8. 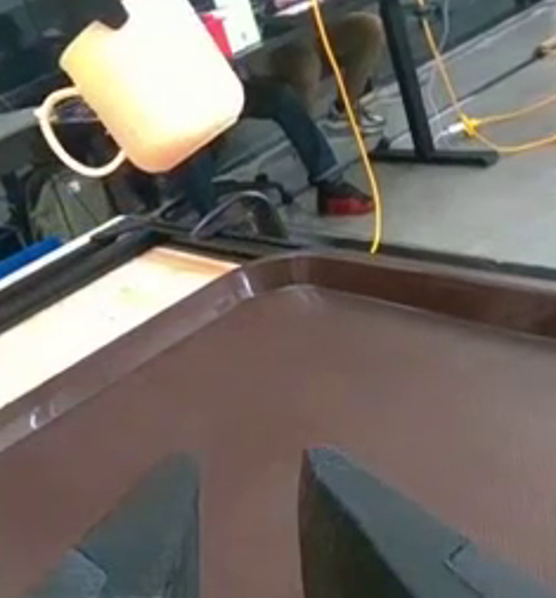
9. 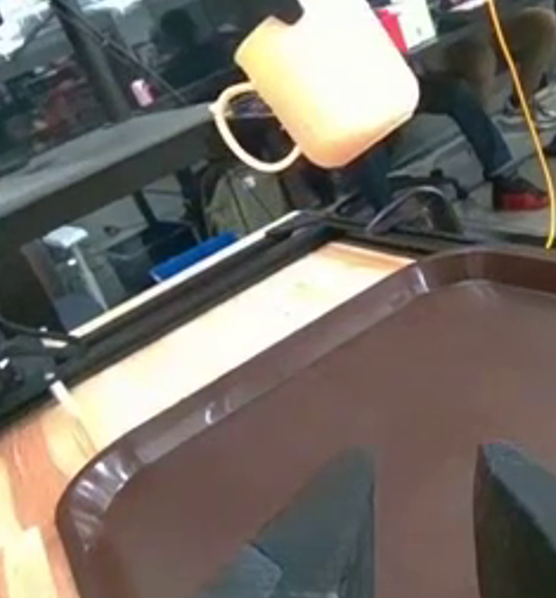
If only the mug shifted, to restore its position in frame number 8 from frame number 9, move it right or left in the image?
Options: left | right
left
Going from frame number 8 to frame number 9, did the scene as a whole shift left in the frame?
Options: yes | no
no
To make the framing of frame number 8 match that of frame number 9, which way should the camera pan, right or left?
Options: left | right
left
